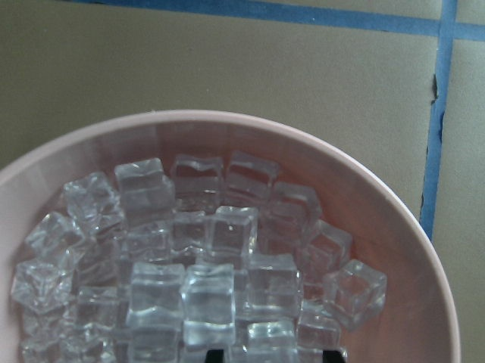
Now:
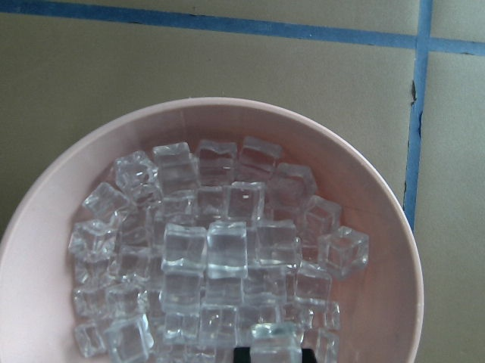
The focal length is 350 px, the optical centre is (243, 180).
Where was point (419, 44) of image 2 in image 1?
[442, 31]
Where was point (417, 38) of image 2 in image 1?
[440, 24]
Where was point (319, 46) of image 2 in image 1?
[323, 32]
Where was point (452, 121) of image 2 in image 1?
[478, 123]
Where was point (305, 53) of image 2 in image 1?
[306, 40]
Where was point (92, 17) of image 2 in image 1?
out of view
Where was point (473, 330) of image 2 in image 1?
out of view
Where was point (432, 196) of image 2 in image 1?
[452, 211]
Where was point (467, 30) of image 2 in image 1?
out of view
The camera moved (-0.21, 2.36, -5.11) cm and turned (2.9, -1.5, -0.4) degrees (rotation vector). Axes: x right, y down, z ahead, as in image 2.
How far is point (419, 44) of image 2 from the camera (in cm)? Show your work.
Match in image 1: (442, 31)
Lens distortion: small
Corrected for the turn = (442, 31) rotated by (-2.9, 1.5, 0.4) degrees = (451, 51)
Disparity in x = 451 - 419 = 32 px
Pixels from centre = 451 - 243 = 208 px
Depth = (focal length × move right - pixels from centre × move ahead) / disparity = (350 × (-0.21) - 208 × (-5.11)) / 32 = (-73.5 - (-1062.88)) / 32 = 989.38 / 32 = 30.9 cm
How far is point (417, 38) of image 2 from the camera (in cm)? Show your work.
Match in image 1: (440, 24)
Lens distortion: small
Corrected for the turn = (440, 24) rotated by (-2.9, 1.5, 0.4) degrees = (449, 44)
Disparity in x = 449 - 417 = 32 px
Pixels from centre = 449 - 243 = 206 px
Depth = (focal length × move right - pixels from centre × move ahead) / disparity = (350 × (-0.21) - 206 × (-5.11)) / 32 = (-73.5 - (-1052.66)) / 32 = 979.16 / 32 = 30.6 cm
